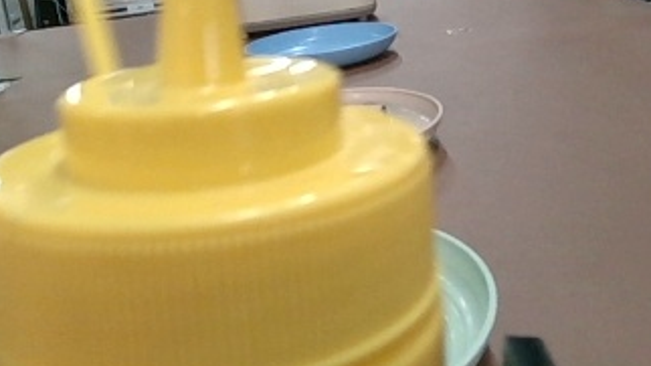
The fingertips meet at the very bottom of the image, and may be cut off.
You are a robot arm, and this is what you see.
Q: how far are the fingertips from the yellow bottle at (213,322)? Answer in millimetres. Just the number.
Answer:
82
